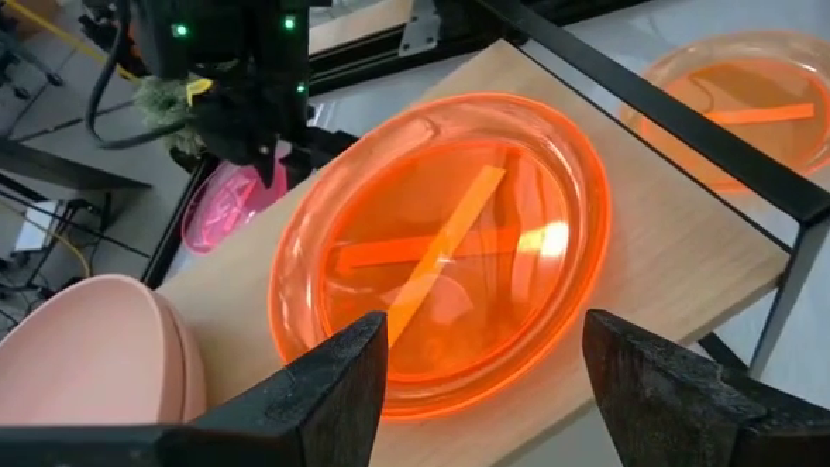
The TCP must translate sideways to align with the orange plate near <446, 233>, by 1.1cm left.
